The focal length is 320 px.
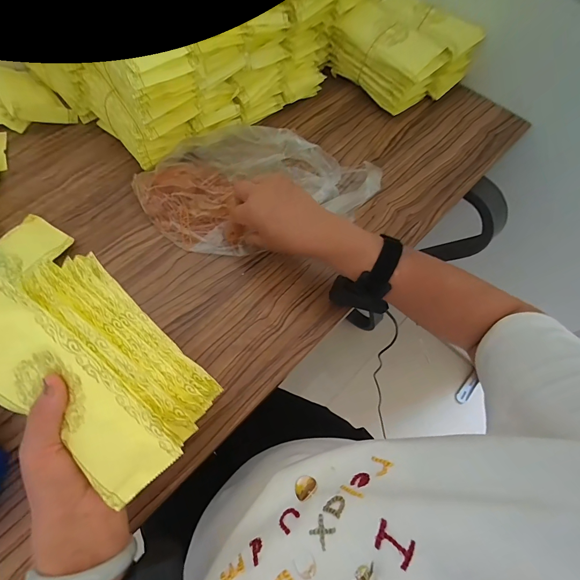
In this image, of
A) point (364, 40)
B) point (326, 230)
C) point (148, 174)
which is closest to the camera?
point (326, 230)

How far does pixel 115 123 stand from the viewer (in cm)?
47.4

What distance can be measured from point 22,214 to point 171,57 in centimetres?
30.7

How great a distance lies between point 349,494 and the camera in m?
0.231

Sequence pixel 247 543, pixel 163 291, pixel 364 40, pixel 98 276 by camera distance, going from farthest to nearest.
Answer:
pixel 364 40 → pixel 163 291 → pixel 98 276 → pixel 247 543

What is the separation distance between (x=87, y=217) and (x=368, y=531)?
19.98 inches

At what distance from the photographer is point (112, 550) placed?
0.233 metres

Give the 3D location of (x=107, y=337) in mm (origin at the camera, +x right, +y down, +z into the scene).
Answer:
(-141, 37, 241)

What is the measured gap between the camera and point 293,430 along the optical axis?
58.6 centimetres

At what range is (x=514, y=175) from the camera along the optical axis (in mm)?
584

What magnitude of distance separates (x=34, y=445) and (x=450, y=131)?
69.5 centimetres

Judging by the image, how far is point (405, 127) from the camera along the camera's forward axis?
0.580m

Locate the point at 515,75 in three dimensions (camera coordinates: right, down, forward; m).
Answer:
(0.388, -0.370, 0.601)

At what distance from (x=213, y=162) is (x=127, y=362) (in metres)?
0.357

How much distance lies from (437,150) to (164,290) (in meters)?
0.487

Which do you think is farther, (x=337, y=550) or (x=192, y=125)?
(x=192, y=125)

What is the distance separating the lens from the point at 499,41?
2.100 feet

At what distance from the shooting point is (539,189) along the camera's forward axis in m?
0.543

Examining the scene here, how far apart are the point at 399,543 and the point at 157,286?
0.369m

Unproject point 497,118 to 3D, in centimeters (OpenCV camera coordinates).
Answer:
(36.2, -30.0, 60.5)

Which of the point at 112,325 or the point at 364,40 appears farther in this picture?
the point at 364,40

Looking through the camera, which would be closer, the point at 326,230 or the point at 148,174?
the point at 326,230

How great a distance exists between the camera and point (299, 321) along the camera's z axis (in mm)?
414
